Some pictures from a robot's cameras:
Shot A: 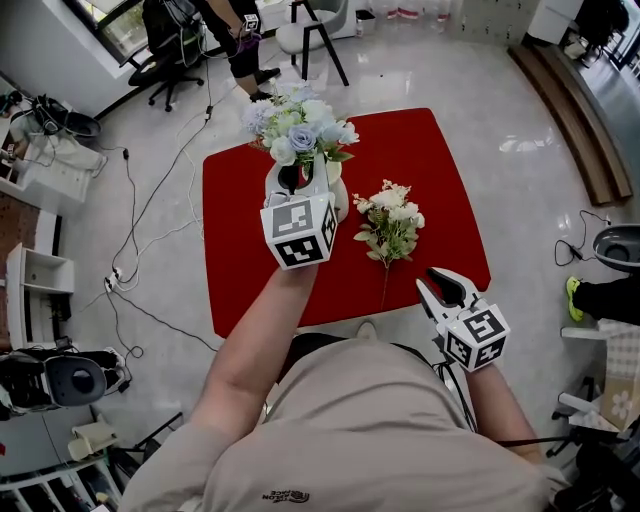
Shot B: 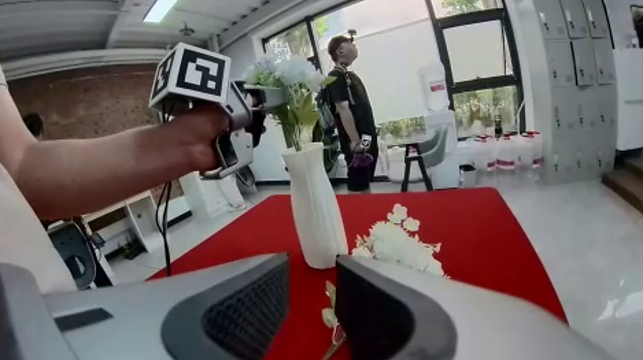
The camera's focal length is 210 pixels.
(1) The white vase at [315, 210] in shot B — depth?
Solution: Around 35.6 cm.
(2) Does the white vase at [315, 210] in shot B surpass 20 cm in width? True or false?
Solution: False.
